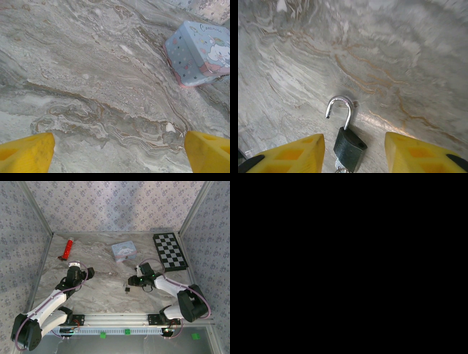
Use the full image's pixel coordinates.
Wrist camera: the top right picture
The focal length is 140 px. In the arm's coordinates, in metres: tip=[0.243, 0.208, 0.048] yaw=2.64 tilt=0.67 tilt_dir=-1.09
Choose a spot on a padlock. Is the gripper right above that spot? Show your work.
Padlock: at (349, 145)
Going straight down, the gripper lands at: (376, 124)
Offset right in the image ≈ -0.020 m
Offset up in the image ≈ -0.018 m
Image right, in the arm's axes = (cos(yaw), sin(yaw)) = (cos(2.64), sin(2.64)) = (-0.877, 0.481)
Image up, in the arm's axes = (-sin(yaw), cos(yaw)) = (-0.481, -0.877)
Move = offset right * image right + offset up * image up = -0.020 * (-0.877, 0.481) + (-0.018) * (-0.481, -0.877) = (0.026, 0.006) m
New position = tip + move = (0.243, 0.208) + (0.026, 0.006) = (0.269, 0.214) m
Length of the move = sqrt(0.026^2 + 0.006^2) = 0.027 m
Lined up (within 0.02 m)? 0.027 >= 0.02, so no
